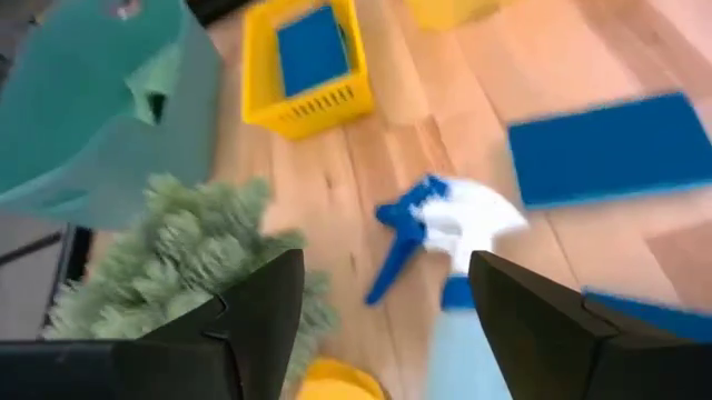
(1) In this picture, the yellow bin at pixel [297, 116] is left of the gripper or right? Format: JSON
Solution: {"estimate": "left"}
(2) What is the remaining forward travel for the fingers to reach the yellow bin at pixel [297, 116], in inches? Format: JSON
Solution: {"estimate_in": 8.8}
